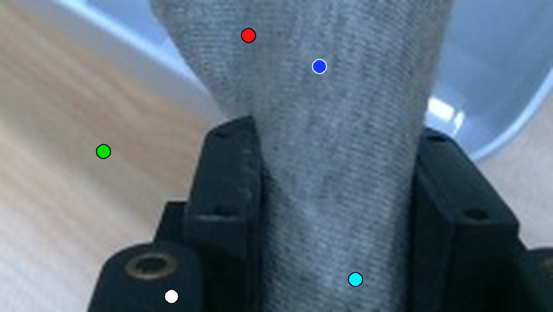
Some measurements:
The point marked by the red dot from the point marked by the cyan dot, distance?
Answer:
Somewhere around 0.039 metres.
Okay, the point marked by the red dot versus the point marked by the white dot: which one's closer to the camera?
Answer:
The closer one is the point marked by the white dot.
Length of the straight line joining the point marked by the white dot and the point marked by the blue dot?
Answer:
roughly 0.037 metres
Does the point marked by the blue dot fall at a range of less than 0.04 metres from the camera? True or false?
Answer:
False.
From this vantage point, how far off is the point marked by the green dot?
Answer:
It's 0.229 metres away.
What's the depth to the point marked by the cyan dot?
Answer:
Depth: 0.082 metres.
